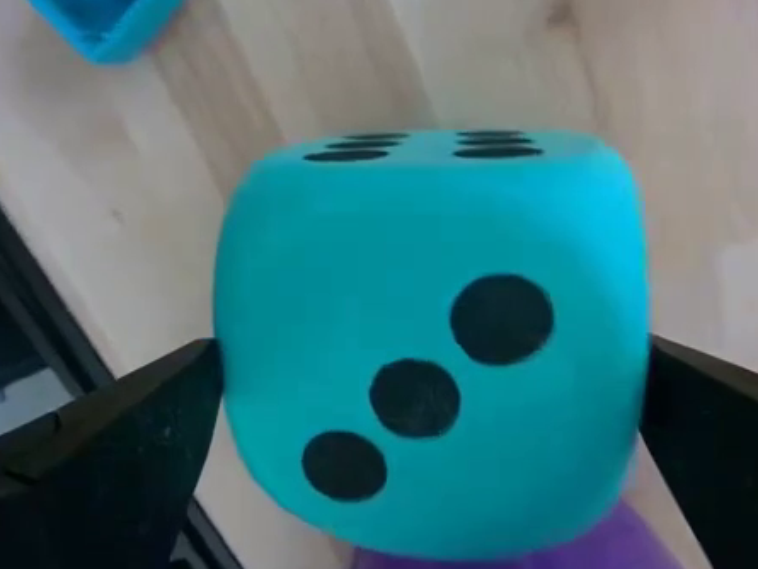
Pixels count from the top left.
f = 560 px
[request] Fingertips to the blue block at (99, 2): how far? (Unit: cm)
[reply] 11.9 centimetres
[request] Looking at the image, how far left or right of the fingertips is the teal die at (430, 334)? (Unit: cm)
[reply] left by 0.3 centimetres
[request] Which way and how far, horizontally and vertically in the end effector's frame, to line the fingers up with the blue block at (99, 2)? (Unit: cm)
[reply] left by 8.1 centimetres, up by 7.0 centimetres
